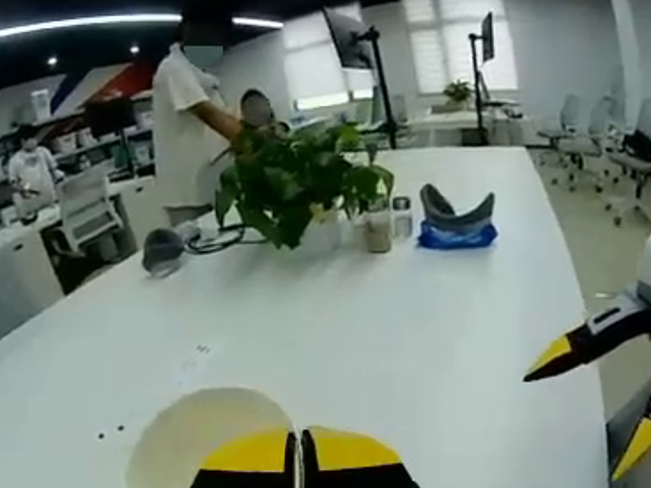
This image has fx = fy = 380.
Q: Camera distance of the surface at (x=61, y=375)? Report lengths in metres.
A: 0.537
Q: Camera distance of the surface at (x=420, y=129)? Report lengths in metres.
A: 3.457
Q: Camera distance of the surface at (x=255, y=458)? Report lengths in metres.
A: 0.087
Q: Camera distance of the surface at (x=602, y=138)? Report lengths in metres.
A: 3.051
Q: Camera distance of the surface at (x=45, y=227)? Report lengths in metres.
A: 2.239
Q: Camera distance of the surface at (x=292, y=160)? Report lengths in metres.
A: 0.743
